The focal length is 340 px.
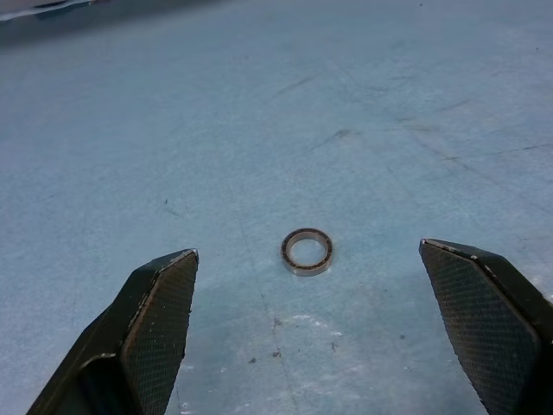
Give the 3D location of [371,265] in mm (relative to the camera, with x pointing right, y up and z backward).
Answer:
(40, -24, -146)

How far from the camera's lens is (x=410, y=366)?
0.119 meters

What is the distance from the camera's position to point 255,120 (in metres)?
0.222

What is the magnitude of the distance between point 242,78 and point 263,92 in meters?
0.027

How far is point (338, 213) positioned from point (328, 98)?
9.8 centimetres

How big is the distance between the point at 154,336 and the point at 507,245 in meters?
0.143

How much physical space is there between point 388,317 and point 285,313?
4.0 centimetres

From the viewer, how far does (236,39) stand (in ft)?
0.982

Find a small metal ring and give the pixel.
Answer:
(306,251)

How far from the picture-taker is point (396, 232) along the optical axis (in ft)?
0.508

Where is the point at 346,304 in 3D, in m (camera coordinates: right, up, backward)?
(0.028, -0.038, -0.137)

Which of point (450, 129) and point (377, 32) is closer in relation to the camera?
point (450, 129)

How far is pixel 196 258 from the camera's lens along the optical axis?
10.4 centimetres

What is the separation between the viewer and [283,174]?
0.619 ft

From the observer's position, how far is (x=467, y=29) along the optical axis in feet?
0.858

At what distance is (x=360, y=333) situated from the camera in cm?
12.9

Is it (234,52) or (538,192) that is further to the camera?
(234,52)

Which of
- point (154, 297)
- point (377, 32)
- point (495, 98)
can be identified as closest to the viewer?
point (154, 297)
